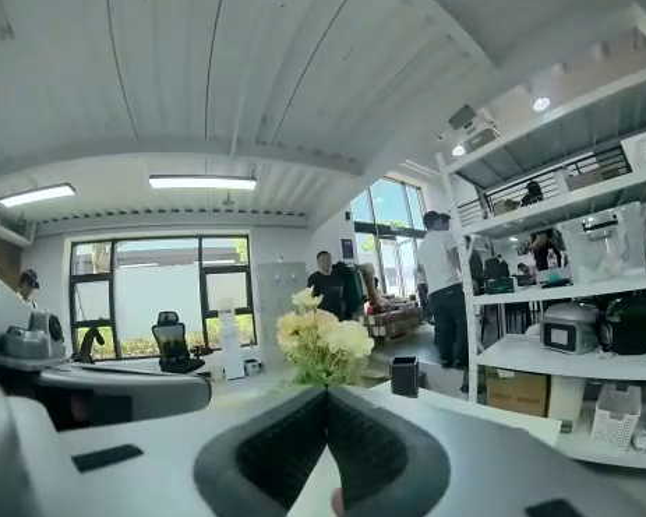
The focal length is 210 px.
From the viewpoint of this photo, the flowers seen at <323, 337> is 26 centimeters away.
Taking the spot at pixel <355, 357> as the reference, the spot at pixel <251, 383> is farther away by 234 centimeters.
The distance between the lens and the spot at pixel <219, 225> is 350 centimeters.
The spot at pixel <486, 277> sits 107 centimeters from the camera.
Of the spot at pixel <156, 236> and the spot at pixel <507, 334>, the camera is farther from the spot at pixel <156, 236>.
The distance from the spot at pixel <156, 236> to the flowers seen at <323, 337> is 428 centimeters.
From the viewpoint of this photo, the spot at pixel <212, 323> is 339 centimeters away.
